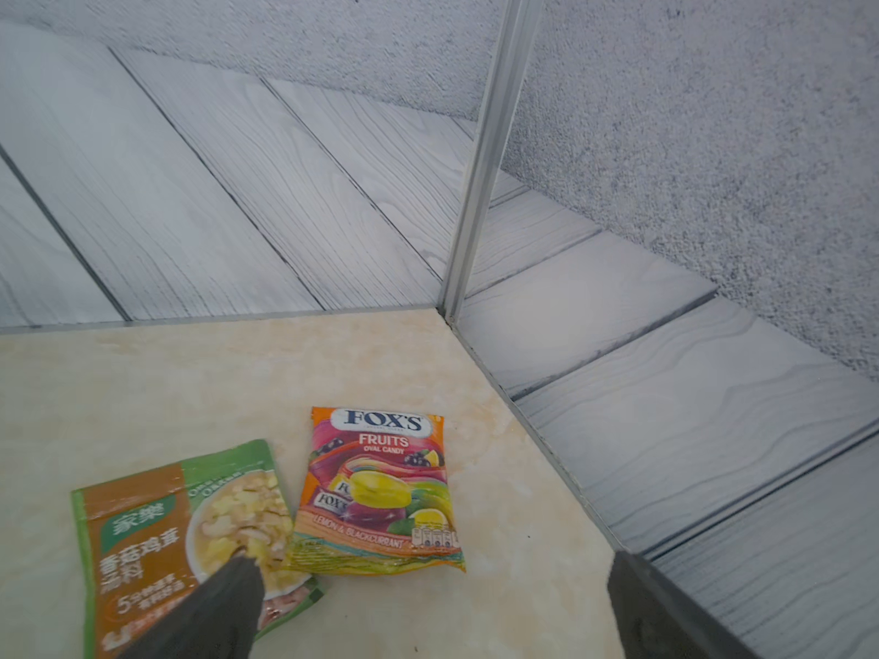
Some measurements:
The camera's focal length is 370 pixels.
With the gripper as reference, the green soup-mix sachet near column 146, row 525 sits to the left.
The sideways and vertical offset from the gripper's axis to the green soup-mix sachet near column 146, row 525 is 7.8 in left and 4.8 in down.
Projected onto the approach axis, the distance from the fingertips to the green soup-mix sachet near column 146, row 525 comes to 4.3 in.
